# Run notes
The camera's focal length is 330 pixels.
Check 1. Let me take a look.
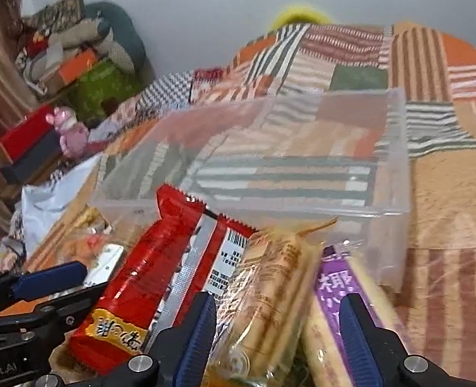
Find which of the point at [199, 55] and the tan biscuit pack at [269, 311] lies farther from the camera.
The point at [199, 55] is further.
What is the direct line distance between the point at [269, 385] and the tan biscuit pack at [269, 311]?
They're about 0.03m apart.
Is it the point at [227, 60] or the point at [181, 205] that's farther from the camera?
The point at [227, 60] lies farther out.
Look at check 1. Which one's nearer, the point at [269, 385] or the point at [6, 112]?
The point at [269, 385] is nearer.
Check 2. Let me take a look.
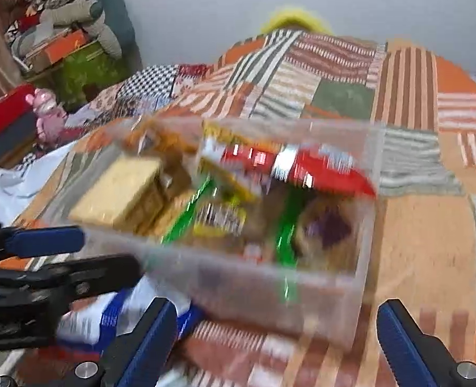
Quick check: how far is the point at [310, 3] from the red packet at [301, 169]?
About 1.47m apart.
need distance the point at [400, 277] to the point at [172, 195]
About 0.20m apart.
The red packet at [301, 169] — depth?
That's 0.19m.
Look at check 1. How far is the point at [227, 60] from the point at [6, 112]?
1.31m or so.
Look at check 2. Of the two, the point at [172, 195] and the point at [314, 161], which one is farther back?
The point at [172, 195] is the farther one.
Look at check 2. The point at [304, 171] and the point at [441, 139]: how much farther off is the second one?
Roughly 0.27m farther from the camera.
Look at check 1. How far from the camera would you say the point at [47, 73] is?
Maybe 1.43m.
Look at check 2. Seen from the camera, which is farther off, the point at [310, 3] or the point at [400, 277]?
The point at [310, 3], I'd say.
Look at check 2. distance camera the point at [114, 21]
Approximately 1.52m.
